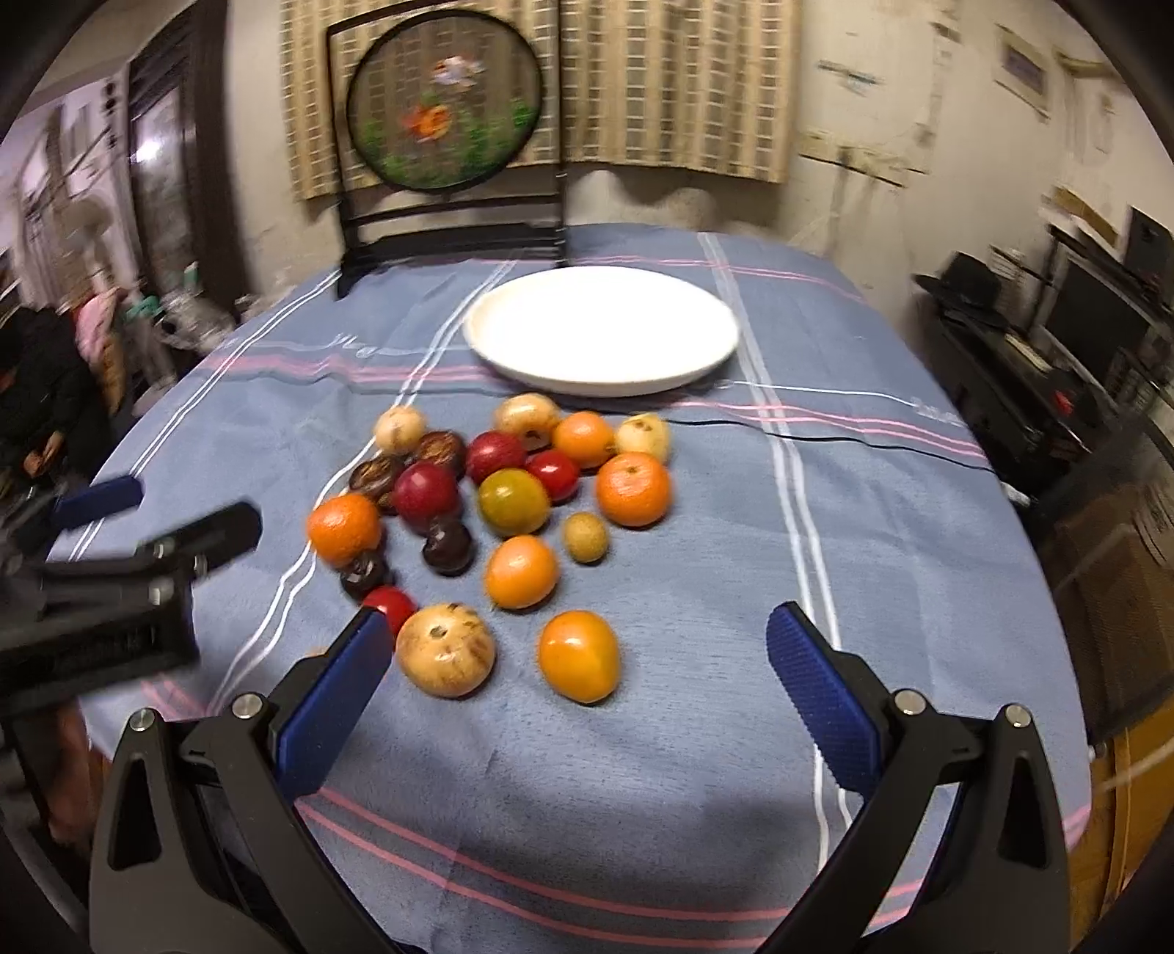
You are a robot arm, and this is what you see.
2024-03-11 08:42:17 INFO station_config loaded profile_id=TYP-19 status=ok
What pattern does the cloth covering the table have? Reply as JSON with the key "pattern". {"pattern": "stripes"}
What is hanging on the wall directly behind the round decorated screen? a curtain
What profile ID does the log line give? The profile ID in the log line is TYP-19.
How much jaw opening does the orange persimmon @ (580, 656) require? 37 mm
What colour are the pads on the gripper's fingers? dark blue
